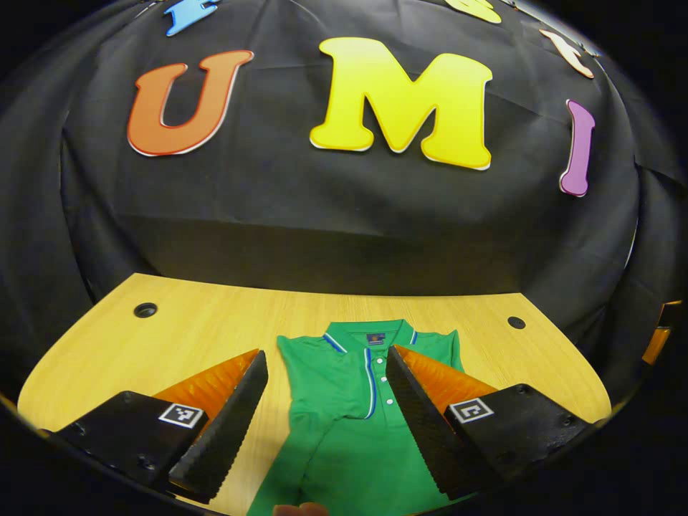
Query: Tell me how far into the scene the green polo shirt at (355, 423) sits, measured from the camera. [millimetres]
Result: approximately 221 mm
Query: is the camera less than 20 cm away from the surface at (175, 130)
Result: no
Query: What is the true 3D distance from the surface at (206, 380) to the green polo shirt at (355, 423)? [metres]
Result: approximately 0.233 m
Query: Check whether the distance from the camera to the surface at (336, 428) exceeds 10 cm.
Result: yes
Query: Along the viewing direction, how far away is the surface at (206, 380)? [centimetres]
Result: approximately 8.6 cm
